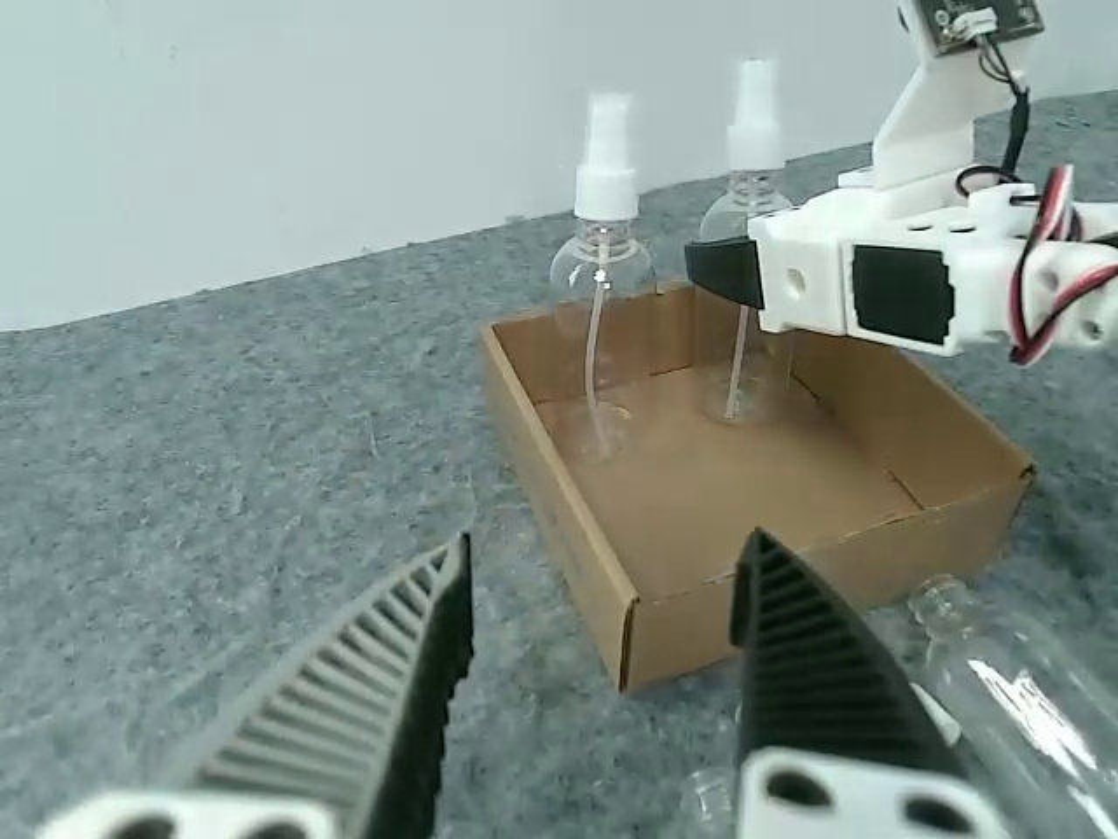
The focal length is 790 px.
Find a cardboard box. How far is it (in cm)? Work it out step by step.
Location: (879, 476)
Edges: (536, 517), (935, 379)
Size in pixels = sqrt((935 - 536)^2 + (517 - 379)^2) = 422 px
Physical size: about 16.4 cm
Distance from the camera = focal length * physical size / size in pixels = 790 * 16.4 / 422 = 30.7 cm
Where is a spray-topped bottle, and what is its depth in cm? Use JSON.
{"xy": [743, 366], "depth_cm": 35.6}
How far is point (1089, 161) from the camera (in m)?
0.548
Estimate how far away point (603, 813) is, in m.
0.230
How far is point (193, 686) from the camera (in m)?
0.263
